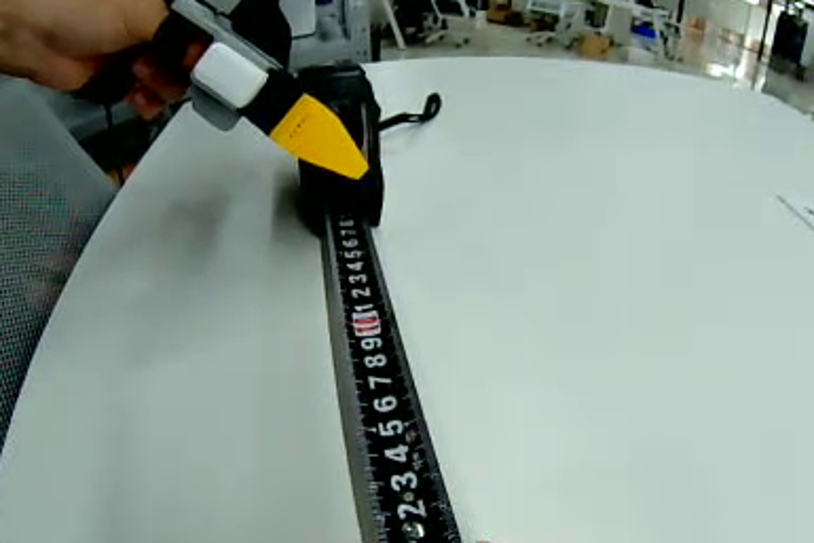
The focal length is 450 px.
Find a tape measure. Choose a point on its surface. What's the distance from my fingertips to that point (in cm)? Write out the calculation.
Where the fingertips would meet: at (441, 528), depth: about 12.5 cm
Tape measure: at (396, 474), depth: about 12.6 cm
Ahead = object depth - fingertip depth = 12.6 - 12.5 = 0.1 cm
Right of the fingertips: about -1.3 cm
Down from the fingertips: about -1.8 cm
Distance = sqrt(ahead^2 + right^2 + down^2) = sqrt(0.1^2 + (-1.3)^2 + (-1.8)^2) = 2.2 cm
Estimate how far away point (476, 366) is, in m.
0.176
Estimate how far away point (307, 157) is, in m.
0.205
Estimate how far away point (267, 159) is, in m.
0.317
